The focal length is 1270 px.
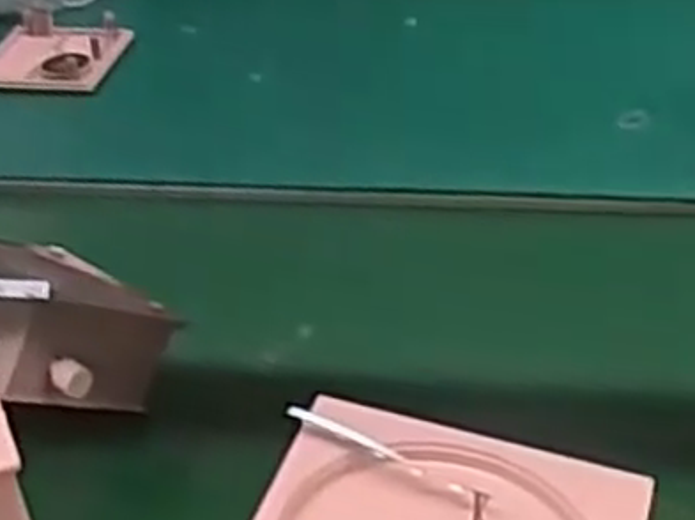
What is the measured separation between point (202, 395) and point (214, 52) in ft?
1.259

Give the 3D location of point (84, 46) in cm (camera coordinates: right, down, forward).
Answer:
(-21.0, -17.0, 99.7)

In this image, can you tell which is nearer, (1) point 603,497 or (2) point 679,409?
(1) point 603,497

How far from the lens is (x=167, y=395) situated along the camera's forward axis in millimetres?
672

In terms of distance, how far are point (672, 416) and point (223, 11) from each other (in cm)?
49.9

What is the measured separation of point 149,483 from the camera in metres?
0.630

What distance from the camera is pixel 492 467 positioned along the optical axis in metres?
0.382

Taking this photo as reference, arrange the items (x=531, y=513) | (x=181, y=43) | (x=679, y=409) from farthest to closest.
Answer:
(x=181, y=43)
(x=679, y=409)
(x=531, y=513)

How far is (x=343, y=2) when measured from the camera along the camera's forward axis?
1037 millimetres

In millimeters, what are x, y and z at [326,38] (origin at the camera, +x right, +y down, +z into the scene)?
(-17, -174, 1001)

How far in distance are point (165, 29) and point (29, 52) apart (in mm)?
111

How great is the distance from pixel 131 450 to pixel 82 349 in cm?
5.8

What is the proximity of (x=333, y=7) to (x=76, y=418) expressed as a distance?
50.4cm

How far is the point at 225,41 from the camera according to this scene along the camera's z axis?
0.995 metres

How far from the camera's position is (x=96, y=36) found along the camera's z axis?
100.3 cm

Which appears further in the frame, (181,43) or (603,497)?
(181,43)

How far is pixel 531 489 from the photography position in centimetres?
37.8

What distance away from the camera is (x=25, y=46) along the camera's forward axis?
3.287 feet

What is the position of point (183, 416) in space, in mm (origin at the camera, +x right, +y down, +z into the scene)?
(-86, 82, 665)

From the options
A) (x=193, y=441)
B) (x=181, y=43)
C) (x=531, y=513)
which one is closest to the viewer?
(x=531, y=513)

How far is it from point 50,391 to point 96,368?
26 millimetres

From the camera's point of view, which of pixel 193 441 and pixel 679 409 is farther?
pixel 679 409

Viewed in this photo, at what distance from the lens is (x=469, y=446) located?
0.388m
